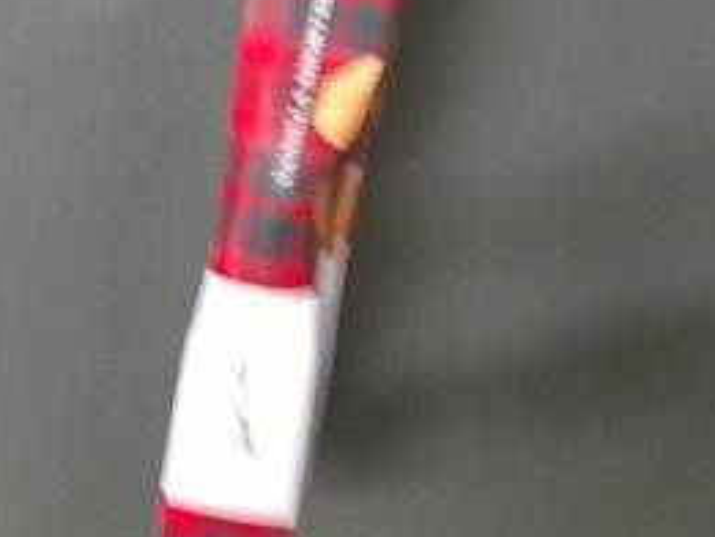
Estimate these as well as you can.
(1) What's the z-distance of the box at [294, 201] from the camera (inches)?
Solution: 11.5 in
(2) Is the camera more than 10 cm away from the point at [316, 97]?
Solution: Yes
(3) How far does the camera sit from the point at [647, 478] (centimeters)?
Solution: 42.4 cm
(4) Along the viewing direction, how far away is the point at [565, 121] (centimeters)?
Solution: 39.2 cm
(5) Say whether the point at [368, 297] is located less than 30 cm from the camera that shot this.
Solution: No
